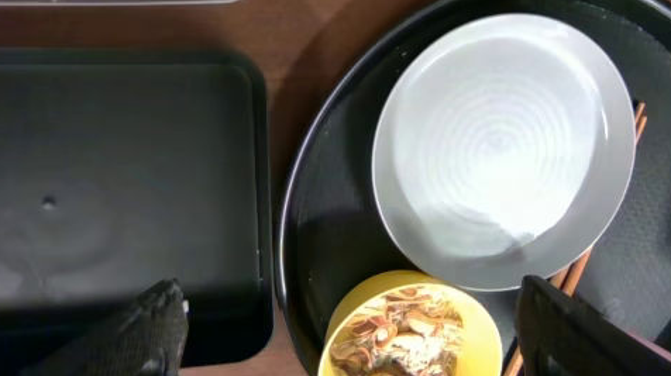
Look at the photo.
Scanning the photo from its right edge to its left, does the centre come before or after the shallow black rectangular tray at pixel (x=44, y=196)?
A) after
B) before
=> B
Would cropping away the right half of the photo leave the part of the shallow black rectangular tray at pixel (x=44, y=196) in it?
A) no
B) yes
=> B
